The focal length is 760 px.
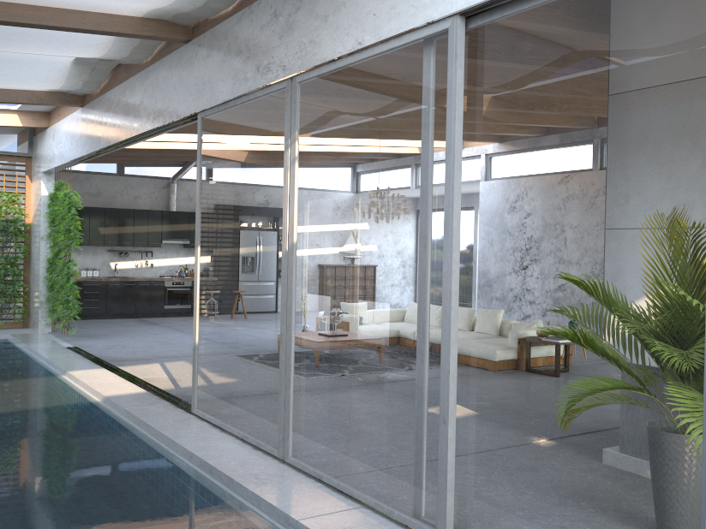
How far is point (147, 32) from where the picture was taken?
694 cm

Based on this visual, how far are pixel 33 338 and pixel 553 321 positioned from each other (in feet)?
35.6

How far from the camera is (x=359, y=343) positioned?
4.62 m

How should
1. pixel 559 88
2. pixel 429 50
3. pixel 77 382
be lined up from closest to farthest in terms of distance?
1. pixel 559 88
2. pixel 429 50
3. pixel 77 382

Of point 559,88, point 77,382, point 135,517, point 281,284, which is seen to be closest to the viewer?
point 559,88

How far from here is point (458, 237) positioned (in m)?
3.88

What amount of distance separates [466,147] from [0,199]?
1175 centimetres

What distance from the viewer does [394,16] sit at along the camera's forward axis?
431 centimetres

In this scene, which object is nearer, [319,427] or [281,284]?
[319,427]

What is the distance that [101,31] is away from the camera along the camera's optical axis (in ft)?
22.1

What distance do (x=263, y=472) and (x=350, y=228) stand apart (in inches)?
70.9

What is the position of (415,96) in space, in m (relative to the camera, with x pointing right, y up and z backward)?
(0.34, 0.93, -4.16)

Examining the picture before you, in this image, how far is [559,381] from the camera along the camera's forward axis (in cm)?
336

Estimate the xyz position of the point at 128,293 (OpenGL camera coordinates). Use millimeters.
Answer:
(-4645, -594, -16018)

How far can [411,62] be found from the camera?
13.7 ft

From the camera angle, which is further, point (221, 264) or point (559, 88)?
point (221, 264)

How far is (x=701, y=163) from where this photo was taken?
9.11 feet

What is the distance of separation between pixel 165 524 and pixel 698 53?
3.63 meters

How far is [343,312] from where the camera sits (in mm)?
4783

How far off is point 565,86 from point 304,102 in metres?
2.32

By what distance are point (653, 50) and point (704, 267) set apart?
889mm

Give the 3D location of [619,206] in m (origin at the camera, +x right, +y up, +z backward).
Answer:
(1.10, 0.24, -3.09)

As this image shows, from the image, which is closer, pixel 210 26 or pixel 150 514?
pixel 150 514
